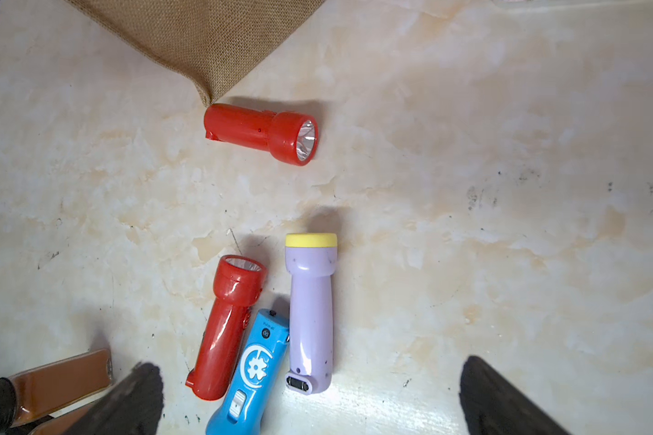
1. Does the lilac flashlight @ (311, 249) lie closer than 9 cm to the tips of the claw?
no
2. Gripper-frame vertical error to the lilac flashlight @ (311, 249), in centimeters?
down by 6 cm
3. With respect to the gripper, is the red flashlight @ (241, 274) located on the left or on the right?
left
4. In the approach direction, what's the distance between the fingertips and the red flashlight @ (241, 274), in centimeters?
15 cm
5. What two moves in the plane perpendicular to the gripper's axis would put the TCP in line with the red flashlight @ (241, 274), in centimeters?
left by 6 cm, down by 9 cm
